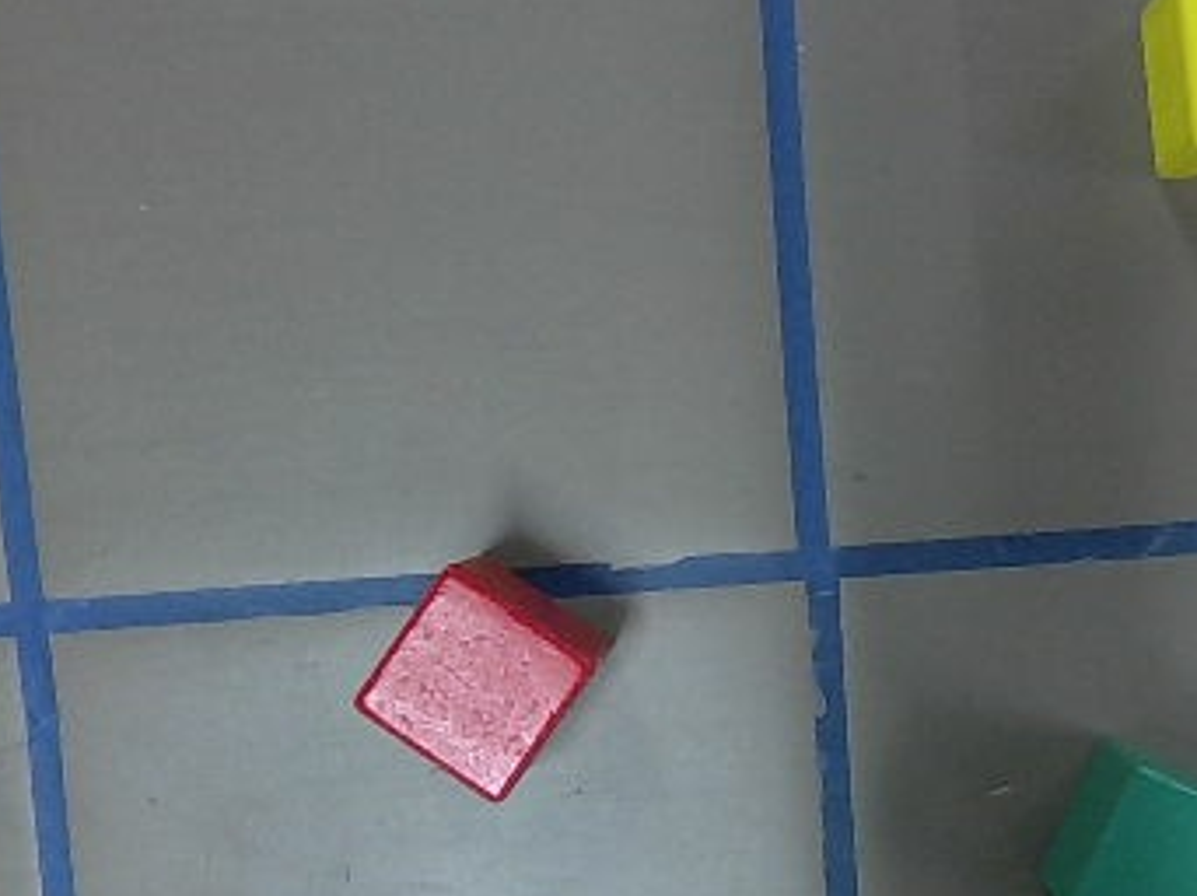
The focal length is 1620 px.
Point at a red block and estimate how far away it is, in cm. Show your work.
Position in the image: (491, 663)
Edges: (411, 624), (554, 724)
Size in the image = √((554 − 411)² + (724 − 624)²) = 174 px
Real size ≈ 4.7 cm
Distance from the camera = focal length × real size ÷ size in the image = 1620 × 4.7 ÷ 174 = 43.8 cm
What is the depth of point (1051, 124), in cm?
47.8
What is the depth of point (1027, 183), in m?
0.480
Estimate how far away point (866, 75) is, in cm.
47.6
